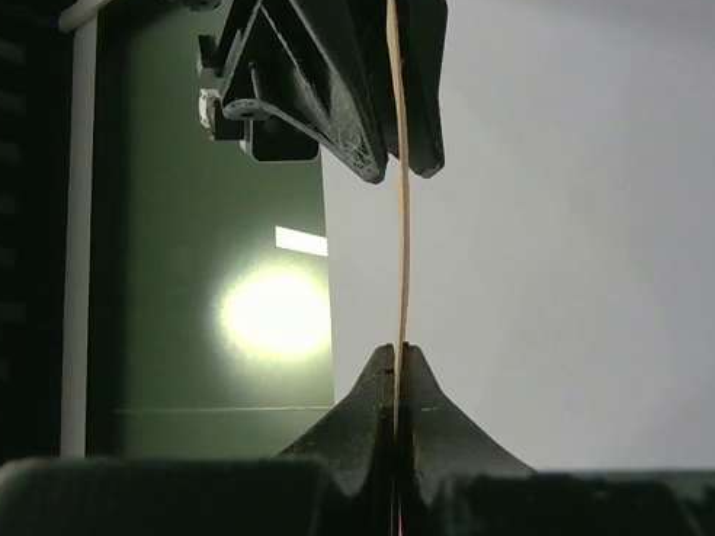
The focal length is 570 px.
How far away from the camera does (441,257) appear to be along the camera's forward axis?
2.829 feet

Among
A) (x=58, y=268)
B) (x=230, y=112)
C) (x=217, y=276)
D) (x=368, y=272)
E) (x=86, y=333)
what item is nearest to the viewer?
(x=230, y=112)

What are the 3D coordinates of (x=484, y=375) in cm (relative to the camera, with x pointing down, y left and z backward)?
(15.5, -18.3, -80.4)

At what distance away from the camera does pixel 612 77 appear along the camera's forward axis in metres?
0.709

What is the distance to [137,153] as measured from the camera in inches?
101.72

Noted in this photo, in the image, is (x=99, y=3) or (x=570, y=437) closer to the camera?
(x=570, y=437)

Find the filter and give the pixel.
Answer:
(404, 227)

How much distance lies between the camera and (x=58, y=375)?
3.004m

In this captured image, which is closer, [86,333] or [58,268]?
[86,333]

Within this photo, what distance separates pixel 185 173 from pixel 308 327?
0.879m

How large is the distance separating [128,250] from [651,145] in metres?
2.361

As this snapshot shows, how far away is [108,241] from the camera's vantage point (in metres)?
2.711

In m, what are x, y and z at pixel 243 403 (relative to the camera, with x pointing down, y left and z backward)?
(0.486, 0.406, -2.070)

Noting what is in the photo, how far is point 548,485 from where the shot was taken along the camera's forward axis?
0.109 ft

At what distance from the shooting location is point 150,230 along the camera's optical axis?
2502mm

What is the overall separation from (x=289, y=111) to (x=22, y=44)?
3.400 meters

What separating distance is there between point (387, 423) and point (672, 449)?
2.202 ft

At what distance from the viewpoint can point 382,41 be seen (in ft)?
0.717
